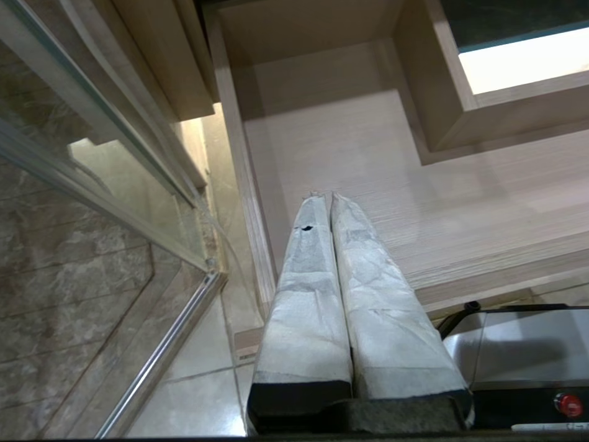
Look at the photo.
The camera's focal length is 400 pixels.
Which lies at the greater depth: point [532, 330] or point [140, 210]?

Point [532, 330].

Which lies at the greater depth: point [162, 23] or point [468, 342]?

Point [468, 342].

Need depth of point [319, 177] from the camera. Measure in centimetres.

Roughly 52.2 cm.

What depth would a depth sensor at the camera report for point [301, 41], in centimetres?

Roughly 53.1 cm.

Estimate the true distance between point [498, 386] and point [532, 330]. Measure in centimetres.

Roughly 8.2 cm.

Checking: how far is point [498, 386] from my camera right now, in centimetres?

Roughly 48.7 cm.

